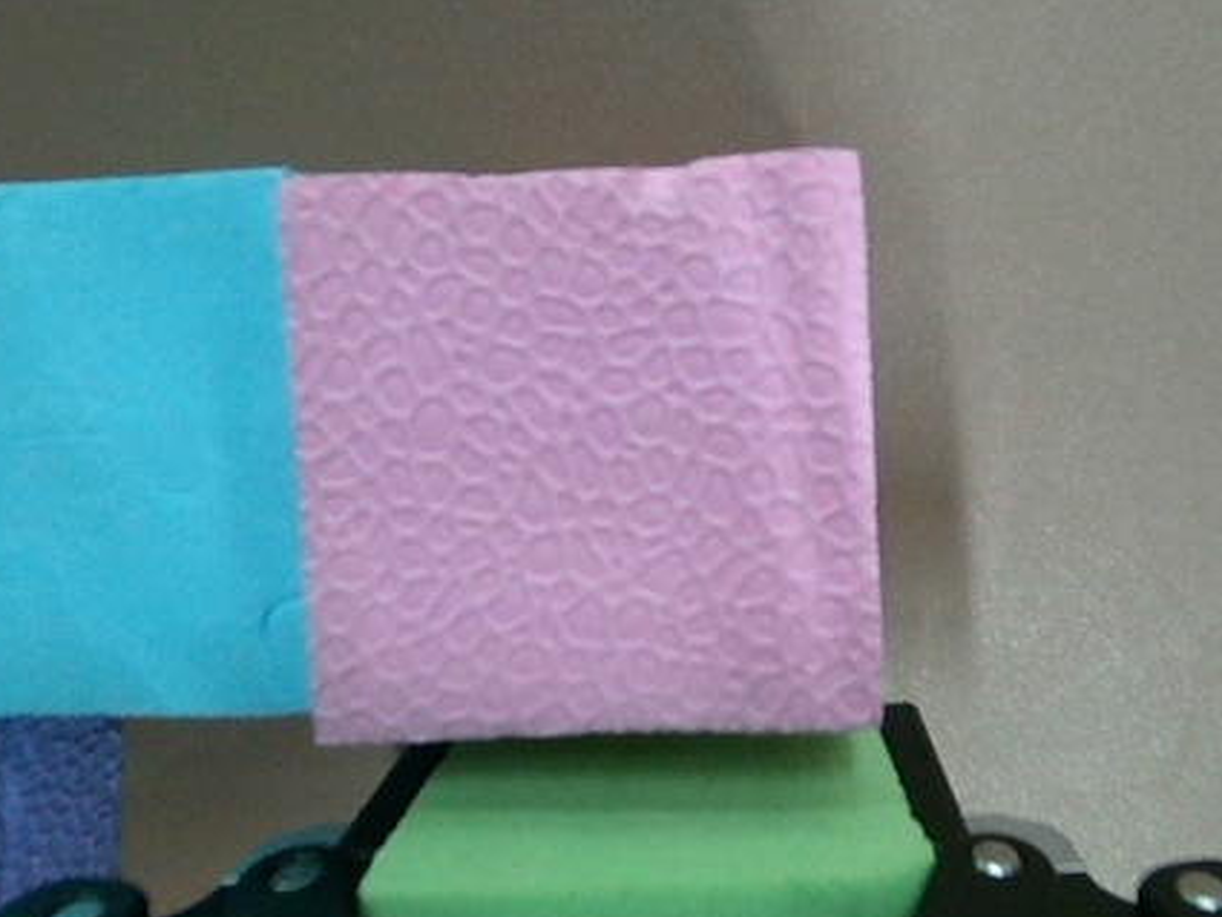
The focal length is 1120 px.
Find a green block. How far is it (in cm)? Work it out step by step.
Location: (622, 883)
Edge pixels: (360, 891), (924, 877)
Size in the image = √((924 - 360)² + (891 - 877)²) = 564 px
True size ≈ 5.4 cm
Depth = focal length × true size / size in the image = 1120 × 5.4 / 564 = 10.7 cm
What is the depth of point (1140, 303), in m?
0.174
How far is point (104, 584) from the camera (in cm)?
11.8
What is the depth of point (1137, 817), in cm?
17.8
